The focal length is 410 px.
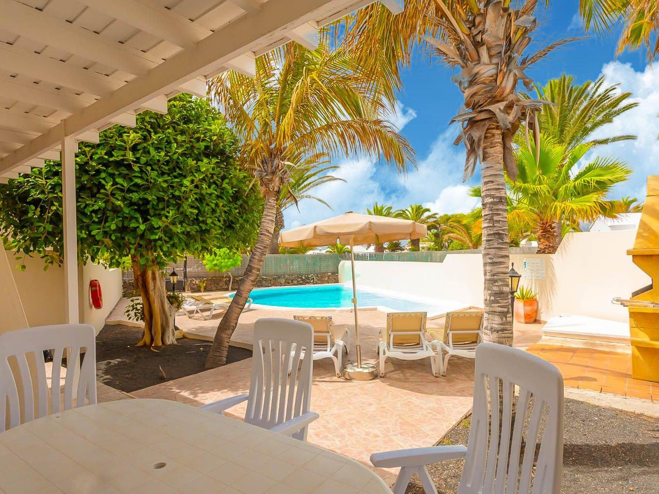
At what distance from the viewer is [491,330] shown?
381 cm

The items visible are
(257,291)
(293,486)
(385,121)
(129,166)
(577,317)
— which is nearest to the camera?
(293,486)

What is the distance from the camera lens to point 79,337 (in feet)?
8.24

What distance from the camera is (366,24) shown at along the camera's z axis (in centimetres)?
440

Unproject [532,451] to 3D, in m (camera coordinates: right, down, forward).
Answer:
(0.69, 0.70, 1.41)

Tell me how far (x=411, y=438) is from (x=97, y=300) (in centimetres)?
746

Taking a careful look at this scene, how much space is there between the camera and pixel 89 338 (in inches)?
98.4

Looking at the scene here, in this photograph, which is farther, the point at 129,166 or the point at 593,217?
the point at 593,217

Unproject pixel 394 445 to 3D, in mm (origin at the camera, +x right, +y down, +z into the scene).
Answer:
(570, 1752, 3615)

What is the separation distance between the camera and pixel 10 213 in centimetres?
597

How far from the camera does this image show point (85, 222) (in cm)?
527

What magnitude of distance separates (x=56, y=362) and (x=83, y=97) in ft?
8.46

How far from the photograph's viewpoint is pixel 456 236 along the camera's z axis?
993 inches

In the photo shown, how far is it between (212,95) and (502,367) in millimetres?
7392

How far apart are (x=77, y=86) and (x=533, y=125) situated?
4163mm

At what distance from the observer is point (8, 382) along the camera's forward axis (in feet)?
7.25

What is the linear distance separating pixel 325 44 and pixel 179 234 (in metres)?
3.51

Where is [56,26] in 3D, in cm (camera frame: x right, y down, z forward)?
(-181, -147, 267)

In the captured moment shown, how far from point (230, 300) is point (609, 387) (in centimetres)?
1078

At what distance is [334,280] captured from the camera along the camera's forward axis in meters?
24.4

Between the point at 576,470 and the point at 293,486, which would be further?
the point at 576,470

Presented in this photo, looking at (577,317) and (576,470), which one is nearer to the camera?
(576,470)

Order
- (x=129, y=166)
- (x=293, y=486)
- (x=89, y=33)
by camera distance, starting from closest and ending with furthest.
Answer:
(x=293, y=486), (x=89, y=33), (x=129, y=166)
